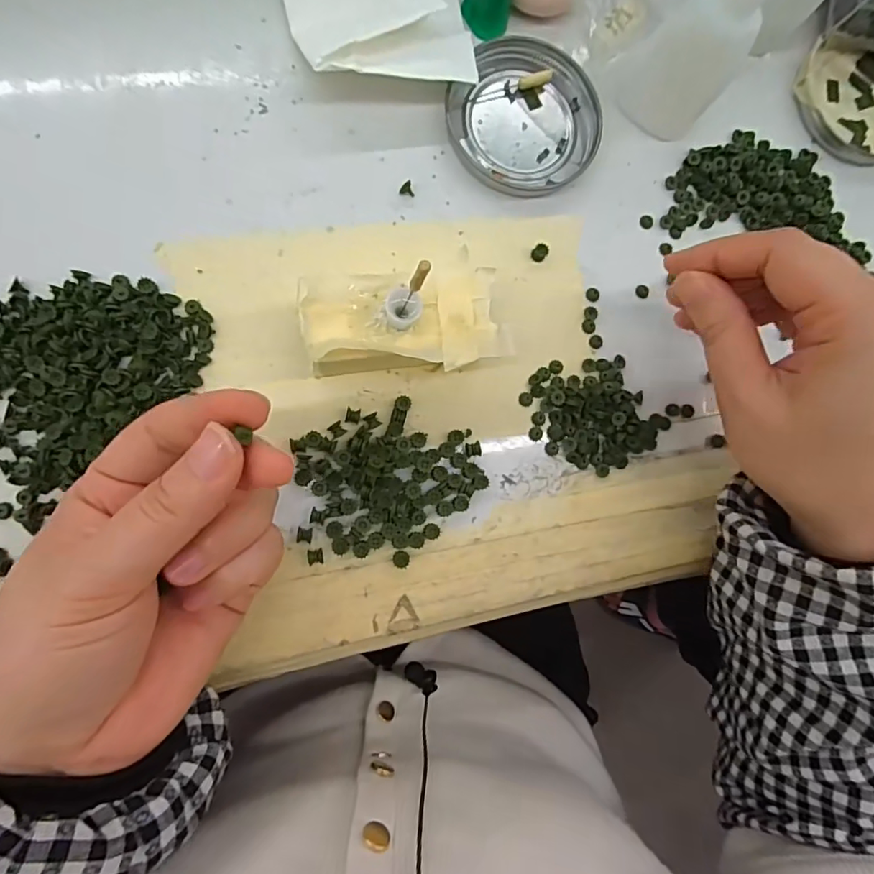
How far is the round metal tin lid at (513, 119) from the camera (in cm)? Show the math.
Opposite edges: (524, 36), (524, 197)
Real size: about 8.2 cm
Size in pixels = 197 - 36 = 161 px
Focal length: about 530 px
Distance from the camera = focal length * real size / size in pixels = 530 * 8.2 / 161 = 27.0 cm
